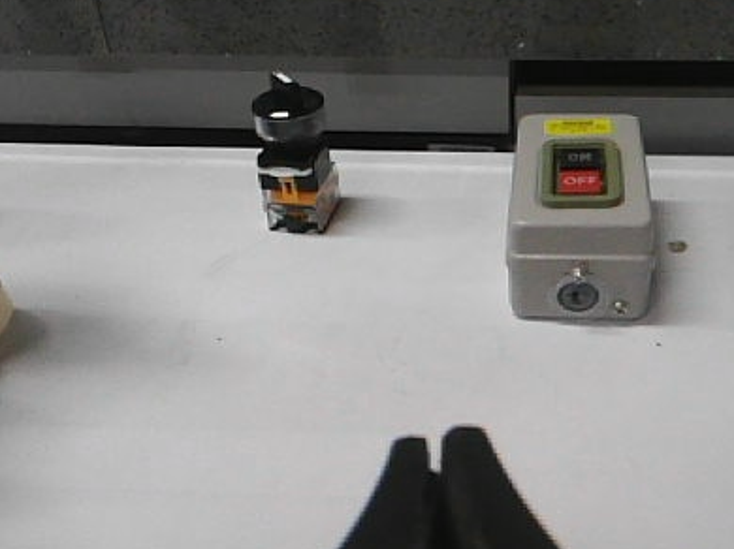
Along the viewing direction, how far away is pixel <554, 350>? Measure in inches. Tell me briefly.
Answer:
Pixel <554, 350> has a depth from the camera of 14.6 in.
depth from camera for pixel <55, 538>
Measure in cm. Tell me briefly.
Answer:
Along the camera's viewing axis, pixel <55, 538> is 32.1 cm out.
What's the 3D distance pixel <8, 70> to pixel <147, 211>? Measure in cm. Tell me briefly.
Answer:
Measured in 3D, the distance from pixel <8, 70> to pixel <147, 211> is 14.1 cm.
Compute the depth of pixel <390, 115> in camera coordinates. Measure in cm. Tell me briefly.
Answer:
The camera sees pixel <390, 115> at a depth of 52.7 cm.
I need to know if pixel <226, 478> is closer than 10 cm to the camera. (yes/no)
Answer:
No
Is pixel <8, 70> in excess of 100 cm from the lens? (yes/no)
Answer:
No
